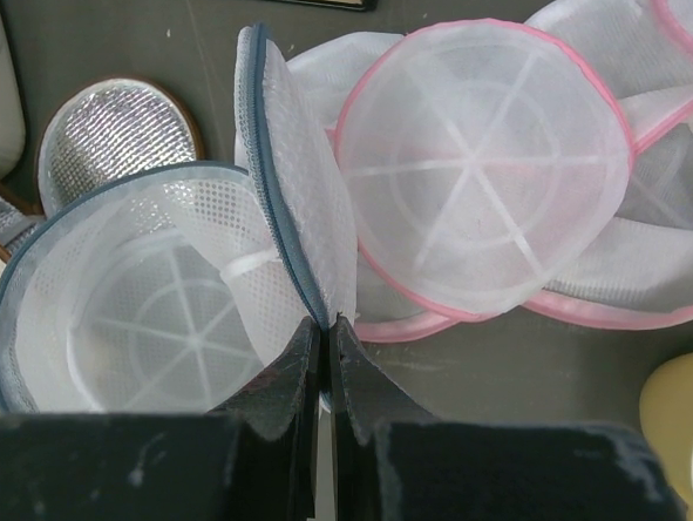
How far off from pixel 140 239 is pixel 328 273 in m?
0.156

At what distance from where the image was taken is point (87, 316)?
0.231 meters

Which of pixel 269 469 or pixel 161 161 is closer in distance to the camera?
pixel 269 469

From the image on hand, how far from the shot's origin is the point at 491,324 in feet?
0.945

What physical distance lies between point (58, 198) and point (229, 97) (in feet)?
0.575

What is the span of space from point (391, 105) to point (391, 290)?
0.110 meters

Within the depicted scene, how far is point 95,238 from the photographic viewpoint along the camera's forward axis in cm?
23.0

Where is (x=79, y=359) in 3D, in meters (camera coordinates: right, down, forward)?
(-0.133, 0.049, 0.224)

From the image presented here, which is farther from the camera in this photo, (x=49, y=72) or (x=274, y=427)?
(x=49, y=72)

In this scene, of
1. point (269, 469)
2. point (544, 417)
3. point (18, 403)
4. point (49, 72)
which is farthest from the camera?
point (49, 72)

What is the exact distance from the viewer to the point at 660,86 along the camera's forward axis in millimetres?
242

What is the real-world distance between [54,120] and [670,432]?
47.4cm

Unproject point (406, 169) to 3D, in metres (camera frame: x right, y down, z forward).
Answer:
(0.033, -0.051, 0.259)

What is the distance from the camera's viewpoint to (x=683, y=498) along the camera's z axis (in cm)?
18.2

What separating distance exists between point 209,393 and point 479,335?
166 mm

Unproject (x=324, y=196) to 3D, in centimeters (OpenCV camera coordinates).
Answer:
(-0.7, -2.0, 14.2)

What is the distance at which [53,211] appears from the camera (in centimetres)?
38.4

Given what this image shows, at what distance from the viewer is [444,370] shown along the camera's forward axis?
29.6cm

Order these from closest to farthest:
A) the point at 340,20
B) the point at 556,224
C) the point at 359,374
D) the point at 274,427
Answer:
the point at 274,427 → the point at 359,374 → the point at 556,224 → the point at 340,20

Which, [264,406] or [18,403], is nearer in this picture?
[264,406]

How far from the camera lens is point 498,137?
0.797 feet

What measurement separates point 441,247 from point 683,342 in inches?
5.82

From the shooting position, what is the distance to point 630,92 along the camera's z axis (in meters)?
0.249
